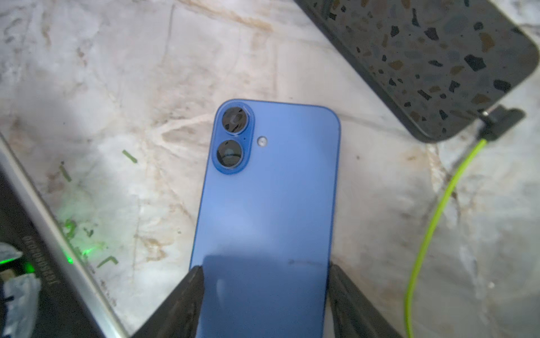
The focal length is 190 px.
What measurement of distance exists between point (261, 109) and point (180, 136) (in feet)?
0.170

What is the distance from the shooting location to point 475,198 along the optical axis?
9.5 centimetres

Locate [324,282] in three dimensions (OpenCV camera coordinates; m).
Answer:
(0.029, 0.052, 0.093)

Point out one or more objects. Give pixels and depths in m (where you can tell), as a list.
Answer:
- green cord (432, 222)
- blue phone (263, 220): 0.098 m

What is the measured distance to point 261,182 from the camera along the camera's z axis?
0.330 feet

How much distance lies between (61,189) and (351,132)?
0.603ft

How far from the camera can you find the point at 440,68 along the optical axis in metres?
0.099

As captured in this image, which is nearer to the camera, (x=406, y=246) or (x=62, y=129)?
(x=406, y=246)

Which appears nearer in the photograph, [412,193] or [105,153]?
[412,193]

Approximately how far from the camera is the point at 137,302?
108 mm

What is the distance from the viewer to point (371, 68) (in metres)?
0.103

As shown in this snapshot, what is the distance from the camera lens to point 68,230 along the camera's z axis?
0.118 m

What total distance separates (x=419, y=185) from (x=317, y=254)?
6.3cm

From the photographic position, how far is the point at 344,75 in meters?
0.110

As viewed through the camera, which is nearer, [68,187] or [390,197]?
[390,197]

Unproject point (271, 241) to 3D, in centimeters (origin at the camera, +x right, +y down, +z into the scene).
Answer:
(0.3, 3.5, 9.7)

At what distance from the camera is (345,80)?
110 mm

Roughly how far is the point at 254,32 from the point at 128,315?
17.3 centimetres
